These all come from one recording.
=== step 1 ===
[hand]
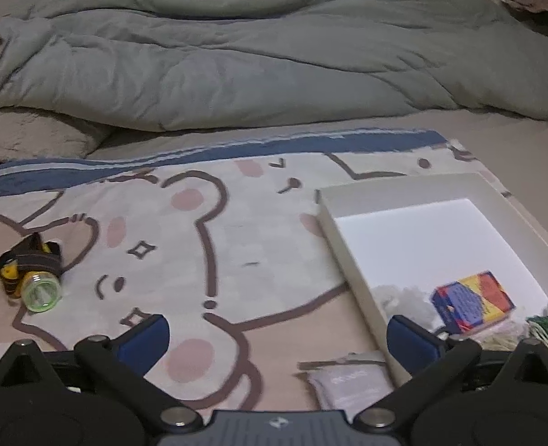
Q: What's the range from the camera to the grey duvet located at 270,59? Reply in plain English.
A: 652 millimetres.
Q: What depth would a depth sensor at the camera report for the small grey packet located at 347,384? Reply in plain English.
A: Maybe 253 millimetres.
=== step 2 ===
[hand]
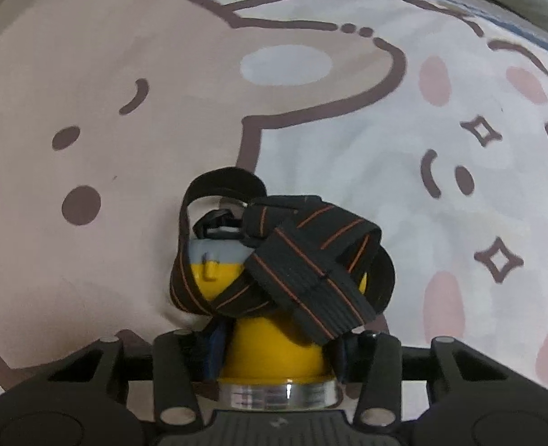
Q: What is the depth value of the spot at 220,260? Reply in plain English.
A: The spot at 220,260 sits about 118 millimetres away.
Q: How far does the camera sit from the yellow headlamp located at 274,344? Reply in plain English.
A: 110 millimetres or so.
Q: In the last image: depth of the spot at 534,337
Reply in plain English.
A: It's roughly 151 millimetres from the lens.
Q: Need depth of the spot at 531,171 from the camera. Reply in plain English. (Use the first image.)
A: 579 millimetres.
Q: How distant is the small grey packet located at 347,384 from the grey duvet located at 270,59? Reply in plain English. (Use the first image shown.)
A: It comes to 626 millimetres.
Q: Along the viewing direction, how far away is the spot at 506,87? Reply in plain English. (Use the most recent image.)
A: 223 millimetres from the camera.
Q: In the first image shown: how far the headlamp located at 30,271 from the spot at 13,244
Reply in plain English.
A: They're about 120 millimetres apart.
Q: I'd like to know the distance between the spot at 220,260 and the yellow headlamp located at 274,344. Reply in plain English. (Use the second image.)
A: Around 35 millimetres, point to point.
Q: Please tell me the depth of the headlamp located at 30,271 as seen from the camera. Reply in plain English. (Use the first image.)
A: 317 millimetres.
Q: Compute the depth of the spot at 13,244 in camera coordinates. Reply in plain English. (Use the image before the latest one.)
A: The depth is 386 millimetres.
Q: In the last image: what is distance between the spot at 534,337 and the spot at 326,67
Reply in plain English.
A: Around 231 millimetres.
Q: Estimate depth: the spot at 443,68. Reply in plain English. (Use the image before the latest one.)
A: Depth: 705 millimetres.
